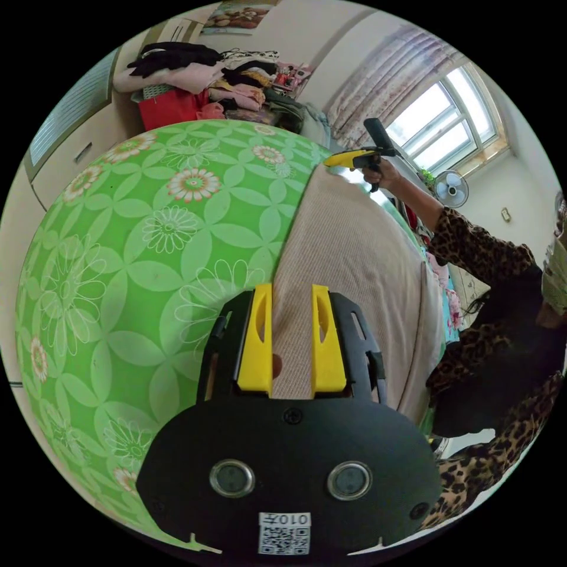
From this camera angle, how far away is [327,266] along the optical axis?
246 mm

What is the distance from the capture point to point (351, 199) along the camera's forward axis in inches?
13.83

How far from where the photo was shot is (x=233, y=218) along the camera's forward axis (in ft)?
0.667

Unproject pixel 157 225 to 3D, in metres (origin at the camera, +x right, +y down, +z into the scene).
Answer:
(-0.157, -0.078, 0.159)

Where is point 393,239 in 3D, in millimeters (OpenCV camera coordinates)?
(287, -133, 375)

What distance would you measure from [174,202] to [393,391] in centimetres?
46.8

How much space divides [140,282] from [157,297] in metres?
0.028

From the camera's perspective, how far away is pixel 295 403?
0.050 meters

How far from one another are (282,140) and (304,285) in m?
0.396

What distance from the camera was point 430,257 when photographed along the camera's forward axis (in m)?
1.409

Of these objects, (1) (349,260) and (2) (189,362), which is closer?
(2) (189,362)

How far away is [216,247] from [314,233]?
15.3 centimetres

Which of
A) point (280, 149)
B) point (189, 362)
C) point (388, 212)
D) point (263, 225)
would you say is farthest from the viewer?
point (388, 212)

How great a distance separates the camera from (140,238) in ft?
0.479

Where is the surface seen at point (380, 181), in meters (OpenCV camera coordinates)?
(0.271, -0.311, 0.368)

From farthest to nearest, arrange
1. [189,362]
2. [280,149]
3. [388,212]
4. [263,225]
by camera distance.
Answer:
1. [388,212]
2. [280,149]
3. [263,225]
4. [189,362]

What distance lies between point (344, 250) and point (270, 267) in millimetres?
146

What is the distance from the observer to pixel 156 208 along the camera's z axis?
162mm

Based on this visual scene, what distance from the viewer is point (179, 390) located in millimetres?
125

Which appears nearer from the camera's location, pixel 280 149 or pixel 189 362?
pixel 189 362

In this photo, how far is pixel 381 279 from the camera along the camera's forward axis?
0.293m

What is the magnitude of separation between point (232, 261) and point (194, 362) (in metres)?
0.118

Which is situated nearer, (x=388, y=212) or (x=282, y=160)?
(x=282, y=160)
